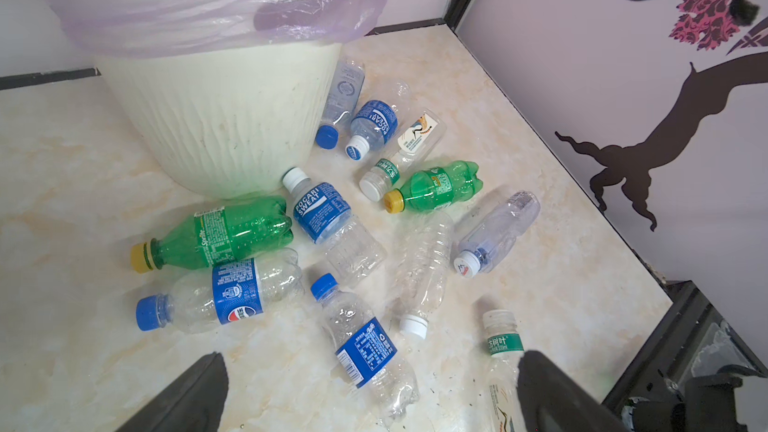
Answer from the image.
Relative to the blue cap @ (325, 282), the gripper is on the right.
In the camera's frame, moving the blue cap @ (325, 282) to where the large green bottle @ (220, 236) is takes 10.7cm left, 5.4cm up and 3.1cm back.
